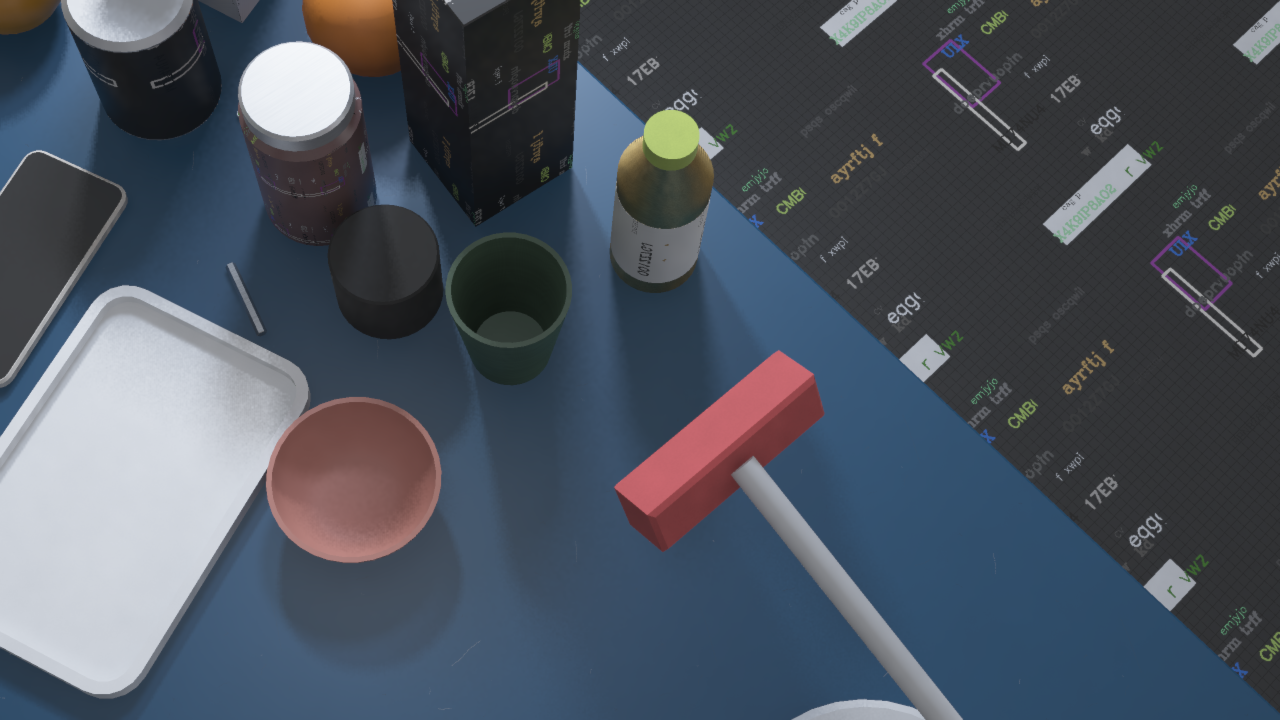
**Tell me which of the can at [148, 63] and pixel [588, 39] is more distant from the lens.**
Given the can at [148, 63] and pixel [588, 39], the farther one from the lens is pixel [588, 39].

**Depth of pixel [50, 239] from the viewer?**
The depth of pixel [50, 239] is 106.3 centimeters.

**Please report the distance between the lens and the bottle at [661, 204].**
The camera is separated from the bottle at [661, 204] by 98.1 centimeters.

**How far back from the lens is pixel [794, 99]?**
The z-distance from the camera to pixel [794, 99] is 215.6 centimeters.

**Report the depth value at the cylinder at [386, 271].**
Along the camera's viewing axis, the cylinder at [386, 271] is 101.9 centimeters out.

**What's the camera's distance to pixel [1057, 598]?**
The distance from the camera to pixel [1057, 598] is 102.5 centimeters.

